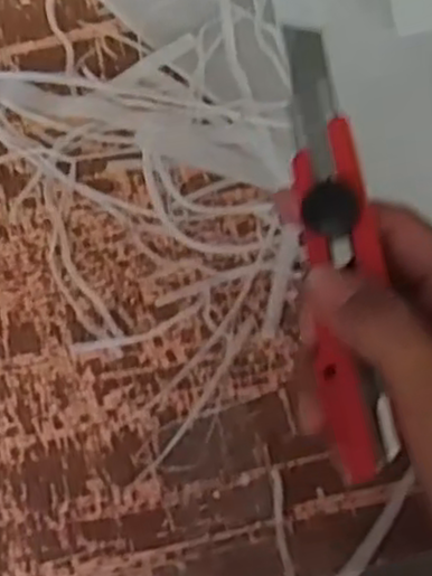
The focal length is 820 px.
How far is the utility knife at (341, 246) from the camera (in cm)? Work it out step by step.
Edges: (315, 31), (372, 482)
True size across the line of sight ≈ 17.3 cm
Size in pixels = √((372 - 315)² + (482 - 31)²) = 455 px
Distance = focal length · true size / size in pixels = 820 · 17.3 / 455 = 31.2 cm
